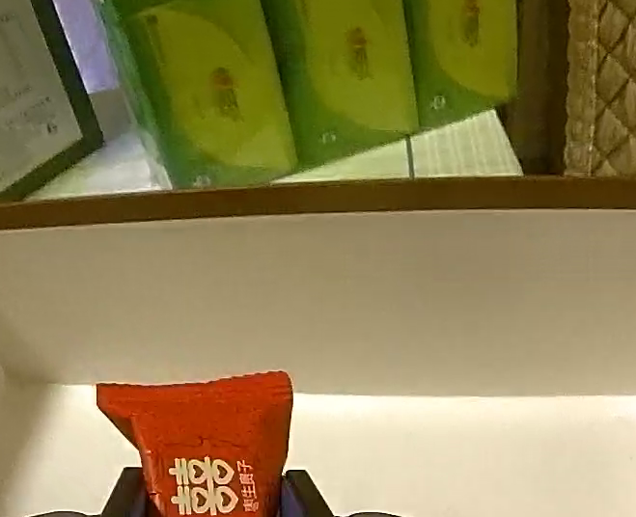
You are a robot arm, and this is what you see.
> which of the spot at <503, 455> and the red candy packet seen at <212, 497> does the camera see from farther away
spot at <503, 455>
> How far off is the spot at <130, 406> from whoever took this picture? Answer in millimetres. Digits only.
114
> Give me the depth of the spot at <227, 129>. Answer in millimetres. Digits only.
415
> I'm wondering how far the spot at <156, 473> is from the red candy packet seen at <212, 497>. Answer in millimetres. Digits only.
10
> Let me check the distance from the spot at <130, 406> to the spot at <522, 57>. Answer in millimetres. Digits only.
484
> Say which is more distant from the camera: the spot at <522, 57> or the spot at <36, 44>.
spot at <522, 57>
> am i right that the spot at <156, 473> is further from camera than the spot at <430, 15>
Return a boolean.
false
